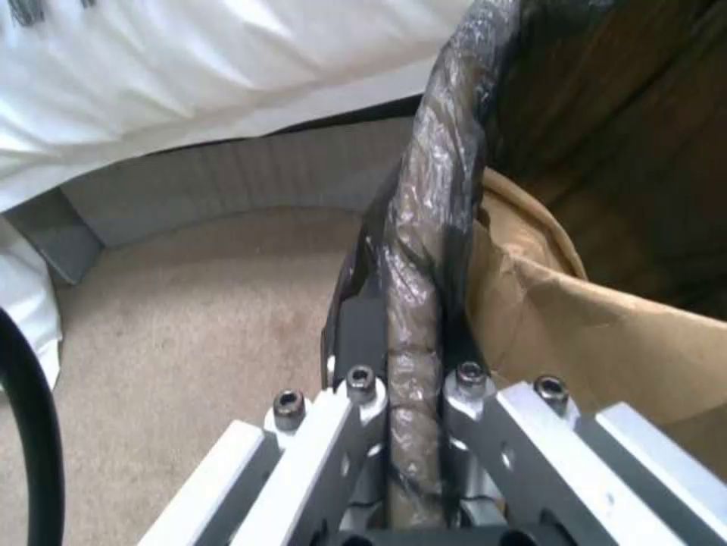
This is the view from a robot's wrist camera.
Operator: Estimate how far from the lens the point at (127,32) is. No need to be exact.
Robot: Approximately 0.46 m.
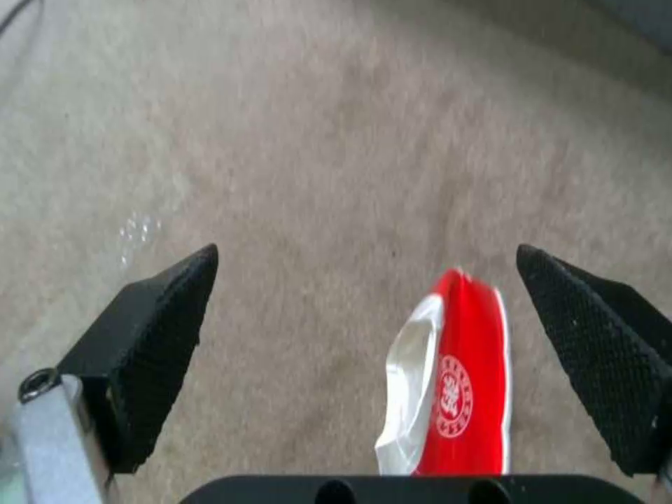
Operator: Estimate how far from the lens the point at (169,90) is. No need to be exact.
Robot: Approximately 0.47 m.
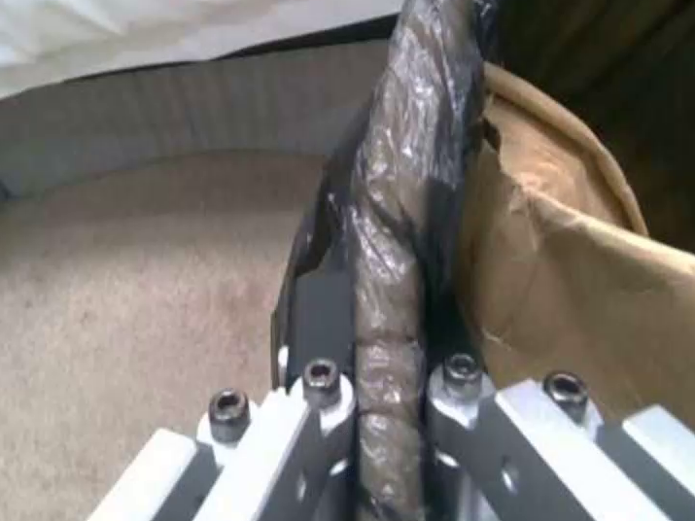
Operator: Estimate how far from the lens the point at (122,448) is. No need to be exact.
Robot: Approximately 0.58 m.
